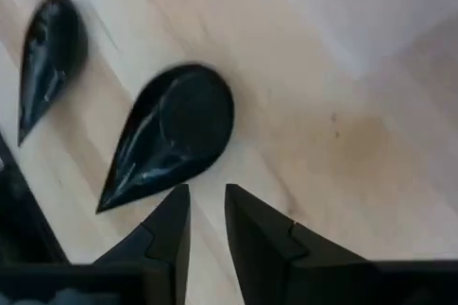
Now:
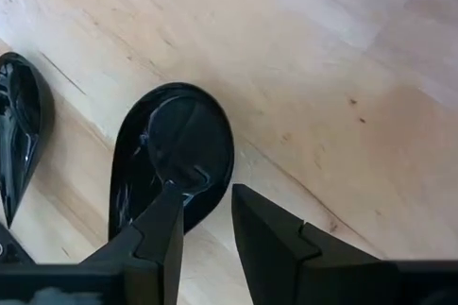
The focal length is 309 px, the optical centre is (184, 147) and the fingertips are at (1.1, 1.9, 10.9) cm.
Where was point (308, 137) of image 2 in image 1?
[292, 136]
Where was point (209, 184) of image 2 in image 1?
[203, 154]
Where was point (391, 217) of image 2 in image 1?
[336, 212]
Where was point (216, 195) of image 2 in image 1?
[206, 163]
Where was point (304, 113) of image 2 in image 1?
[294, 117]
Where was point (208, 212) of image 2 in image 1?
[194, 175]
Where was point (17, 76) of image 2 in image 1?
[60, 17]
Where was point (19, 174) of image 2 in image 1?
[39, 104]
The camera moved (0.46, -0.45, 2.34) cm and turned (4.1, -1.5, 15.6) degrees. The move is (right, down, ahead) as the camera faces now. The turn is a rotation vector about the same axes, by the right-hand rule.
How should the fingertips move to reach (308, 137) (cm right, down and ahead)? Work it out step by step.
Match in image 1: (292, 136)
Lens distortion: small, but the parallax is too slight for a reliable depth
Depth by eye ~ 10.1 cm
Right of the camera = (x - centre x) * depth / focal length = (308 - 184) * 10.1 / 309 = 4.1 cm
Down from the camera = (y - centre y) * depth / focal length = (137 - 147) * 10.1 / 309 = -0.3 cm
From the fingertips = (right, down, depth) - fingertips = (4.1, -0.3, 10.1) - (1.1, 1.9, 10.9) = (3.0, -2.2, -0.8) cm
Would the fingertips close on that exact spot? no
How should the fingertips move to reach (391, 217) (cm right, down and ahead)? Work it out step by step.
Match in image 1: (336, 212)
Lens distortion: small
Without the rotation = (336, 212) rotated by (-4.1, 1.5, -15.6) degrees = (363, 190)
Shift in x = 363 - 391 = -28 px
Pixels from centre = 363 - 184 = 179 px
Depth = (focal length * move right - pixels from centre * move ahead) / shift = (309 * 0.46 - 179 * 2.34) / (-28) = (142.14 - 418.86) / (-28) = -276.72 / (-28) = 9.9 cm
Right of the camera = (x - centre x) * depth / focal length = (391 - 184) * 9.9 / 309 = 6.6 cm
Down from the camera = (y - centre y) * depth / focal length = (217 - 147) * 9.9 / 309 = 2.2 cm
From the fingertips = (right, down, depth) - fingertips = (6.6, 2.2, 9.9) - (1.1, 1.9, 10.9) = (5.5, 0.3, -1.0) cm
Would the fingertips close on that exact spot? no
